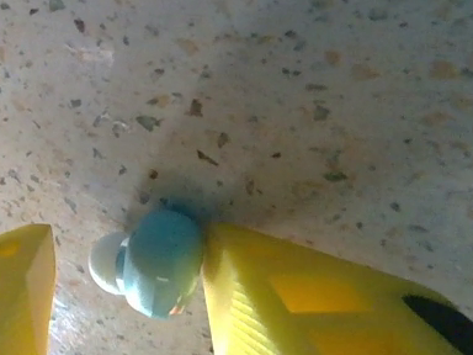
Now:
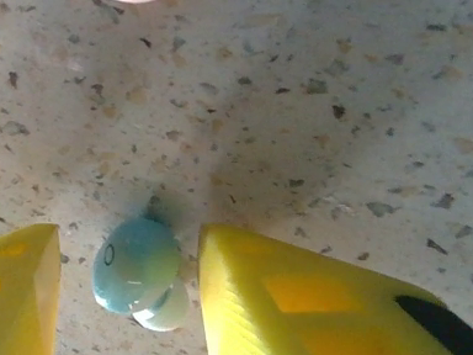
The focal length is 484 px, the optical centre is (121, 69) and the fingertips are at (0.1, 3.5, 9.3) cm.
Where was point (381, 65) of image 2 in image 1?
out of view
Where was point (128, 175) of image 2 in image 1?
out of view
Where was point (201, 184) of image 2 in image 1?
[10, 112]
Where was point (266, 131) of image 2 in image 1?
[37, 52]
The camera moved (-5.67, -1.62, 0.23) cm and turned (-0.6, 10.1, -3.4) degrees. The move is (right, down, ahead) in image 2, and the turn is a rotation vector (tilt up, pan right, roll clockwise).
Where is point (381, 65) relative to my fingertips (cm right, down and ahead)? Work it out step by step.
Match in image 1: out of view, so can't triangulate
Depth by eye ≈ 7.3 cm
Right of the camera = (x - centre x) · depth / focal length = (381 - 121) · 7.3 / 484 = 3.9 cm
Down from the camera = (y - centre y) · depth / focal length = (65 - 69) · 7.3 / 484 = -0.1 cm
From the fingertips = (right, down, depth) - fingertips = (3.9, -0.1, 7.3) - (0.1, 3.5, 9.3) = (3.8, -3.6, -2.0) cm
Between the fingers? no
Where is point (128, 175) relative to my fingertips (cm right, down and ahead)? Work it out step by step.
Match in image 1: out of view, so can't triangulate
Depth by eye ≈ 9.8 cm
Right of the camera = (x - centre x) · depth / focal length = (128 - 121) · 9.8 / 484 = 0.1 cm
Down from the camera = (y - centre y) · depth / focal length = (175 - 69) · 9.8 / 484 = 2.1 cm
From the fingertips = (right, down, depth) - fingertips = (0.1, 2.1, 9.8) - (0.1, 3.5, 9.3) = (0.0, -1.4, 0.5) cm
Between the fingers? maybe
